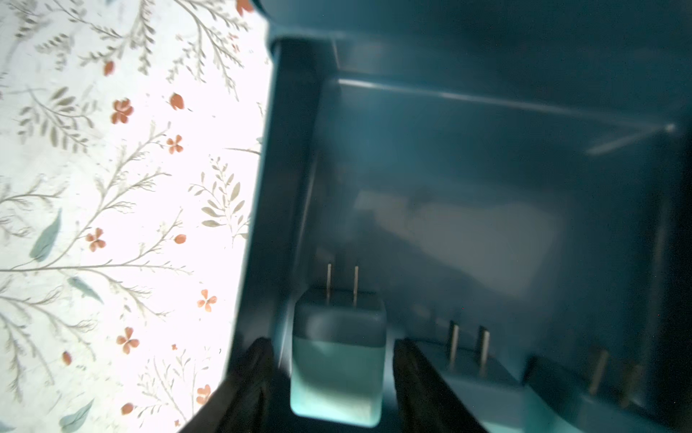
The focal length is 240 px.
Question: What depth does the camera see the mint green rounded plastic plug seen at (337, 367) at? Round it. Reply in plain English.
Answer: About 10 cm.

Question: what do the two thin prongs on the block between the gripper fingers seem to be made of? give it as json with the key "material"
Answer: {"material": "metal"}

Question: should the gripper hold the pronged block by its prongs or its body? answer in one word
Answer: body

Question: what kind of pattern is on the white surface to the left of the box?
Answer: leafy branches and small flowers

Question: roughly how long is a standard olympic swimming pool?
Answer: an olympic swimming pool is 50 metres long.

Question: What is the distance between the camera and point (172, 201)? Round it. Reply in plain English.
Answer: Roughly 15 cm from the viewpoint.

Question: Point (127, 416) — depth? Round it. Reply in plain English.
Answer: It's 14 cm away.

